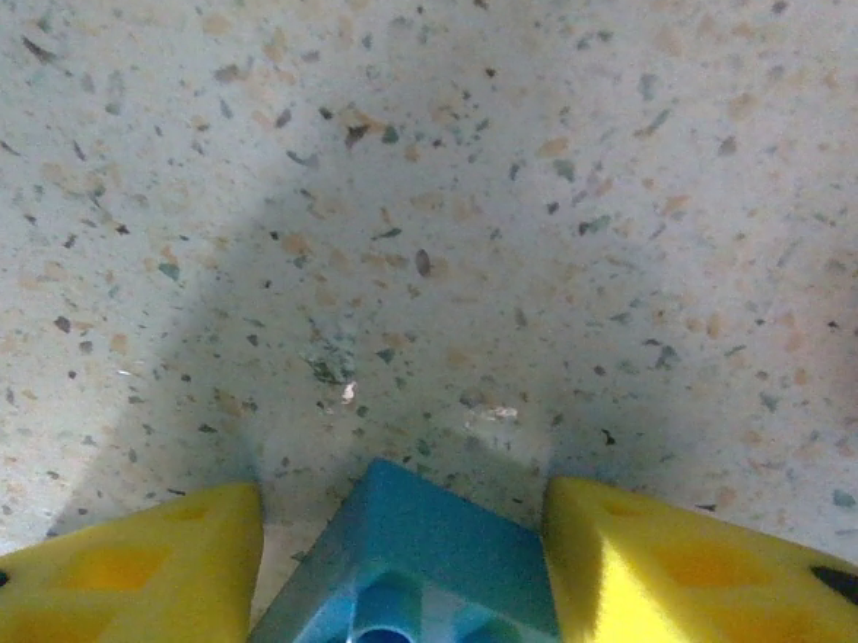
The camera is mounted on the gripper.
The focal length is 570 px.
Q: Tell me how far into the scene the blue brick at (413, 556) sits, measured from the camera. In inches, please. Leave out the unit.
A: 3.0
